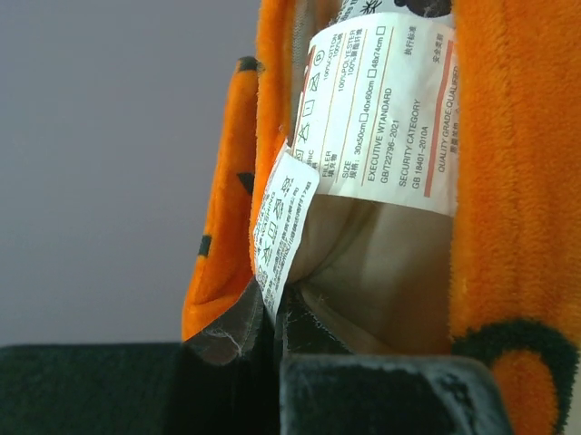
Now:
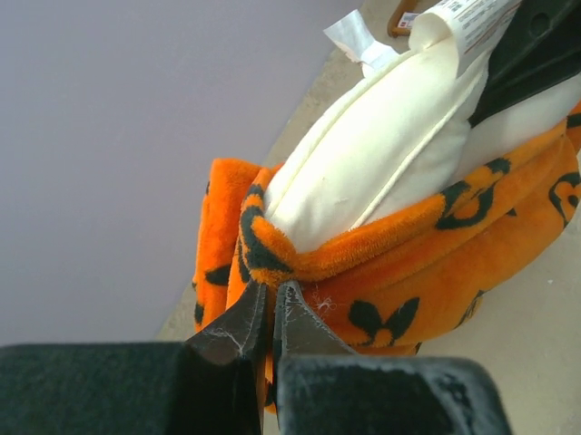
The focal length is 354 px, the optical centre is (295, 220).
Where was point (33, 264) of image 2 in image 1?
[101, 276]
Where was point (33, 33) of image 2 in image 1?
[76, 33]
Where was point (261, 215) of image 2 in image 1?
moved
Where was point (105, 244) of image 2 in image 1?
[170, 250]
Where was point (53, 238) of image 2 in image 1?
[118, 250]
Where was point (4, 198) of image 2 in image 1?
[67, 216]
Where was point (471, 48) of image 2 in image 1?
moved
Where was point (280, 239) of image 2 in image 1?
moved
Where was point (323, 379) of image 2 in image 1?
on the gripper
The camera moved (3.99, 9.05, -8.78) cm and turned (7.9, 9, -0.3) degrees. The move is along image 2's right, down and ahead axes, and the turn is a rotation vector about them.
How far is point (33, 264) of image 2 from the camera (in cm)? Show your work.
In image 1: (101, 276)
Lens distortion: small
Without the rotation = (101, 276) rotated by (-7.9, -9, 0.3) degrees = (12, 336)
Disparity in y = 336 - 264 = 72 px
Pixels from centre = 336 - 220 = 116 px
Depth = (focal length × move down - pixels from centre × move ahead) / disparity = (354 × 9.05 - 116 × (-8.78)) / 72 = (3203.7 - (-1018.48)) / 72 = 4222.18 / 72 = 58.6 cm
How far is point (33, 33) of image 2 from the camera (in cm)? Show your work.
In image 1: (76, 33)
Lens distortion: small
Without the rotation = (76, 33) rotated by (-7.9, -9, 0.3) degrees = (9, 73)
Disparity in y = 73 - 33 = 40 px
Pixels from centre = 73 - 220 = -147 px
Depth = (focal length × move down - pixels from centre × move ahead) / disparity = (354 × 9.05 - (-147) × (-8.78)) / 40 = (3203.7 - 1290.66) / 40 = 1913.04 / 40 = 47.8 cm
